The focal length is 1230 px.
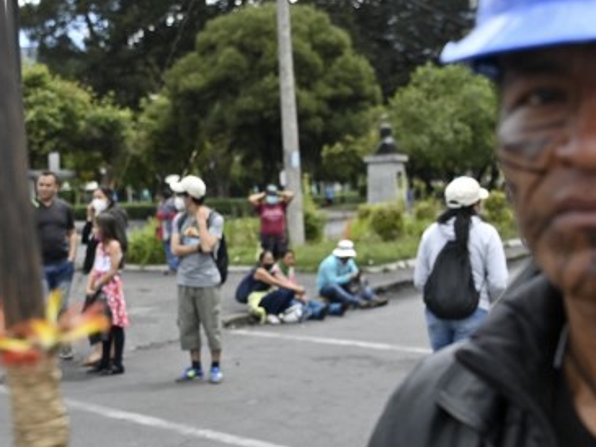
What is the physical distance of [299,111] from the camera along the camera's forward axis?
39.6 meters

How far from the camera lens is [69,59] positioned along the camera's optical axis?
53.8m

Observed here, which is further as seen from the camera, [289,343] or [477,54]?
[289,343]

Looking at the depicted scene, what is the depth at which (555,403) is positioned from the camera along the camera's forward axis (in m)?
1.38

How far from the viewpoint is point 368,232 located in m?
25.7

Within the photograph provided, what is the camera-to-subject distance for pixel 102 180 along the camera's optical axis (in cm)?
4481

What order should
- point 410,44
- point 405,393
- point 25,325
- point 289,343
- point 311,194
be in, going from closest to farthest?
point 25,325
point 405,393
point 289,343
point 311,194
point 410,44

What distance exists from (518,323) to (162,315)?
1437 cm

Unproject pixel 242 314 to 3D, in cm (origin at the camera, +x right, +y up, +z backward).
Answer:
(-69, -112, -1521)

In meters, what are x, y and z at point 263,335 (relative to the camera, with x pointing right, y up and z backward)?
(-0.39, -1.25, -13.77)

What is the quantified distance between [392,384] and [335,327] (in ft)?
14.3

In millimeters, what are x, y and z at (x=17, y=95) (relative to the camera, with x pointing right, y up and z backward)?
(-232, 106, -1007)

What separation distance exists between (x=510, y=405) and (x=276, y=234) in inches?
660

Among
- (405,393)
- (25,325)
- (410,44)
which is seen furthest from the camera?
(410,44)

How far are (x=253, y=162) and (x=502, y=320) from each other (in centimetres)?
4198

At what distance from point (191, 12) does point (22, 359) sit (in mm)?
50274

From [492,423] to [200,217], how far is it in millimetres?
9278

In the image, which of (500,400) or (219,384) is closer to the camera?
(500,400)

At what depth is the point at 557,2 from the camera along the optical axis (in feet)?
3.95

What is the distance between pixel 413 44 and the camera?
53.9 m

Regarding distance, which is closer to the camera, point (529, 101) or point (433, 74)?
point (529, 101)

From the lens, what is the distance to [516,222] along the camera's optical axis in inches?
52.9

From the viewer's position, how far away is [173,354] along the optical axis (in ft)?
40.8
